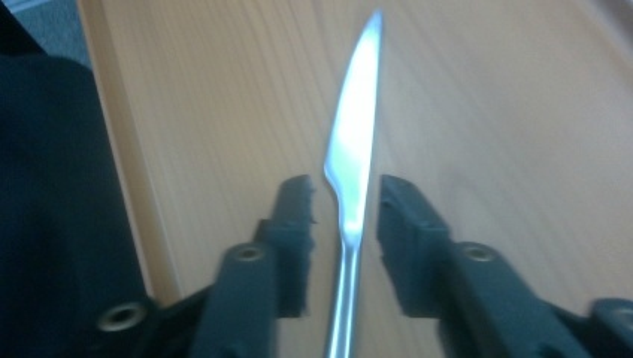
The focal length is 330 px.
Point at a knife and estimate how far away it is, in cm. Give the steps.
Pixel: (348, 157)
Endpoints: (329, 181), (366, 185)
Size in pixels = √((366 − 329)² + (185 − 181)²) = 37 px
Physical size ≈ 1.8 cm
Depth = focal length × physical size / size in pixels = 330 × 1.8 / 37 = 16.1 cm
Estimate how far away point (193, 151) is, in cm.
16.3
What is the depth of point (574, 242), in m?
0.145
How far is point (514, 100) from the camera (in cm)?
16.4
